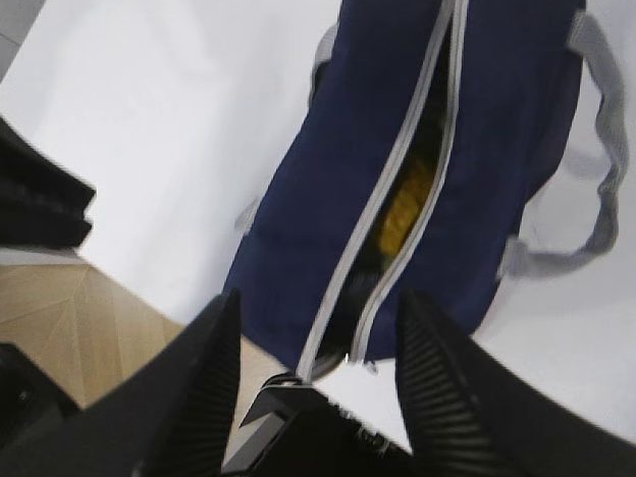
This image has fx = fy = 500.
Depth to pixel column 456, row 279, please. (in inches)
~9.4 in
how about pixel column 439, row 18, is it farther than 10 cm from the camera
yep
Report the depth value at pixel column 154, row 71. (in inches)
~22.0 in
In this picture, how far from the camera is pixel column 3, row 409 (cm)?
~50.9 cm
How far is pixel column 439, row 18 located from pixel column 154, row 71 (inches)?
~16.2 in
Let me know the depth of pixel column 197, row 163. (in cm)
~51.8 cm
